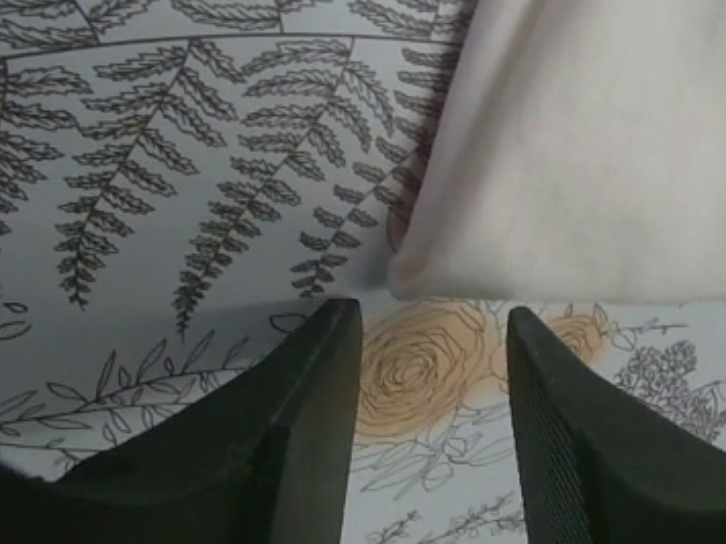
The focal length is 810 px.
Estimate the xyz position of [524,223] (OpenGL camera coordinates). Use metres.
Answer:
(0.027, 0.008, -0.133)

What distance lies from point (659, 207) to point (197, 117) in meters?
0.081

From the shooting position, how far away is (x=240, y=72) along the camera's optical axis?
0.115m

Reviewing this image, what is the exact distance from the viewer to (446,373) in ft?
0.585

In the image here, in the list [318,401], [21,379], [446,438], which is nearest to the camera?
[318,401]

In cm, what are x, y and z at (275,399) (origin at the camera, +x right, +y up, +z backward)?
(-1.0, -1.5, -9.8)

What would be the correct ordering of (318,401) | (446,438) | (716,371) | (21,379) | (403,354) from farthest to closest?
(716,371)
(446,438)
(403,354)
(21,379)
(318,401)

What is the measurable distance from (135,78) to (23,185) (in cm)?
2.1

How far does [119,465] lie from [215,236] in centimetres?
5.8

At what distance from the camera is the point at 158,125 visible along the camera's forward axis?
11.5 cm

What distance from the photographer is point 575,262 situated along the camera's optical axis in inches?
5.59

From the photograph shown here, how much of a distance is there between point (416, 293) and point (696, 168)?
5.5 cm

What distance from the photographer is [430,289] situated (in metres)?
0.141

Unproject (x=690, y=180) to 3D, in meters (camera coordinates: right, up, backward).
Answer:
(0.058, 0.016, -0.138)

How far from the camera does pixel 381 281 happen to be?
6.00 inches

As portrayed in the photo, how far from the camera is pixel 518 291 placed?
144mm

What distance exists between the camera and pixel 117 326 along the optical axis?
13.3 centimetres

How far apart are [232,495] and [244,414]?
2.4 cm

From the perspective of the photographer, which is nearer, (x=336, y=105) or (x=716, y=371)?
(x=336, y=105)

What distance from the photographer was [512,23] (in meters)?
0.122

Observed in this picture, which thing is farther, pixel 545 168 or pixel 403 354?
pixel 403 354

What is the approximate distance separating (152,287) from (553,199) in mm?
67
